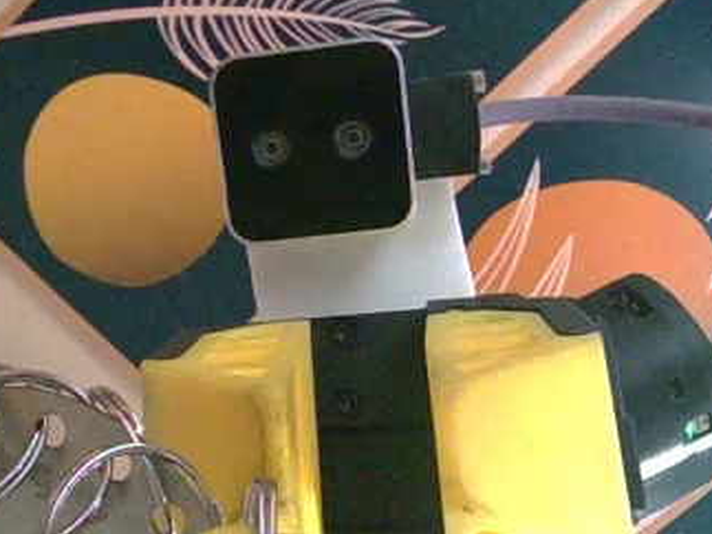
Looking through the camera, the spot at pixel 468,223 is about 0.734 metres away.
Comparing the spot at pixel 113,93 with the spot at pixel 646,468, the nearer to the camera is the spot at pixel 646,468.
The spot at pixel 624,177 is at a depth of 0.733 metres.
